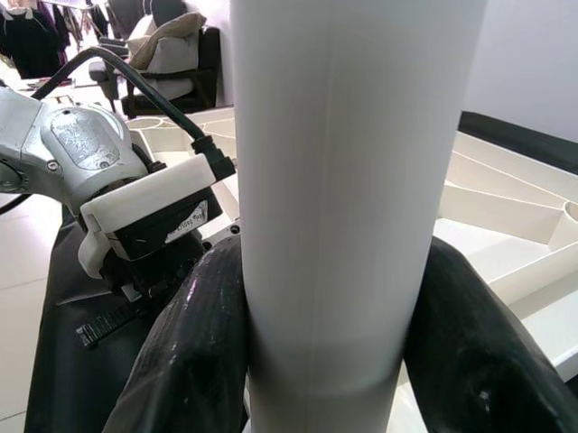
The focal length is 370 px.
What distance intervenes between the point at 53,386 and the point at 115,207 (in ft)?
0.497

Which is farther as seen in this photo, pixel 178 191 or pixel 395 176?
pixel 178 191

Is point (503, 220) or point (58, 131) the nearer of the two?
point (58, 131)

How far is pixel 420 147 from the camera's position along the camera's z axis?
0.053 metres

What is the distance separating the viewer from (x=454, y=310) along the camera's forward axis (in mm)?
61

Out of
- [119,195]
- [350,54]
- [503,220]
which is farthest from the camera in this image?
[503,220]

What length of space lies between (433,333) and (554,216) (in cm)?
31.5

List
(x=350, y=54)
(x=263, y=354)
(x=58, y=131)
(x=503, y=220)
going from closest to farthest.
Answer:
(x=350, y=54), (x=263, y=354), (x=58, y=131), (x=503, y=220)

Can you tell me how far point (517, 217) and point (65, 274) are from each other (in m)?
0.395

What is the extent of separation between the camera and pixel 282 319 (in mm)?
62

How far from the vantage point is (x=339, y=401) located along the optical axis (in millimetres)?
69

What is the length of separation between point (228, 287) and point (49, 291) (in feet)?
0.949

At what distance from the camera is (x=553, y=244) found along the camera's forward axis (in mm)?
305

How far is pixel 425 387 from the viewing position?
6.6cm

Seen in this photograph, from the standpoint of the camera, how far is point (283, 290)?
0.059m

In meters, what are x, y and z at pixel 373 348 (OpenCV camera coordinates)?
(0.015, 0.024, 0.064)

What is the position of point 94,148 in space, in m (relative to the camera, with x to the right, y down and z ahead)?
(-0.113, -0.037, 0.210)

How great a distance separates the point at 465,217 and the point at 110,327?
1.045ft

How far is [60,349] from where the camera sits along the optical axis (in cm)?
24.1

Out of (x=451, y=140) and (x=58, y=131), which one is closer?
(x=451, y=140)

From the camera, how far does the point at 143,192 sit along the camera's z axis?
0.146m

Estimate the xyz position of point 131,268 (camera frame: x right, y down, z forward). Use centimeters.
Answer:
(-8.1, 2.9, 18.5)

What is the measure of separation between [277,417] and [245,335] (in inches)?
0.86
